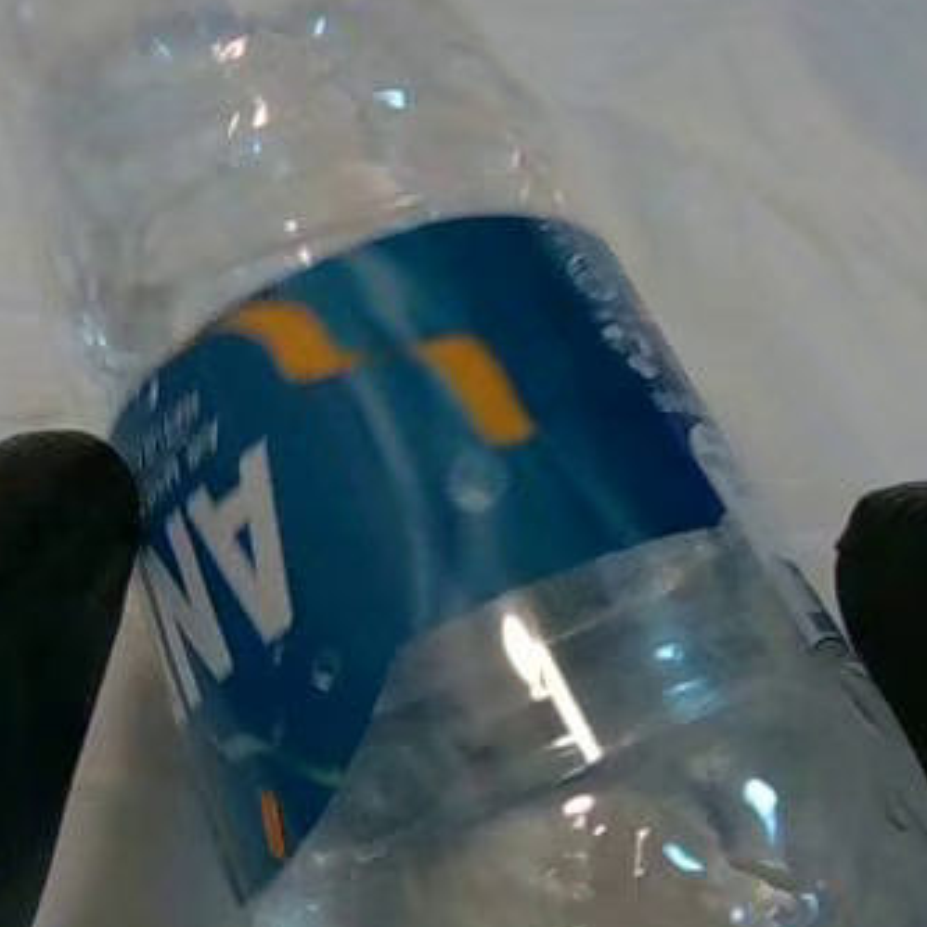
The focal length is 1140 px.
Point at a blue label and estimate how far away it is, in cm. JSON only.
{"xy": [446, 418], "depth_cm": 8.7}
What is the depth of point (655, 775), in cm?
8.1
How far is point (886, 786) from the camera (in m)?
0.088
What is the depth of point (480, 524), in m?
0.082
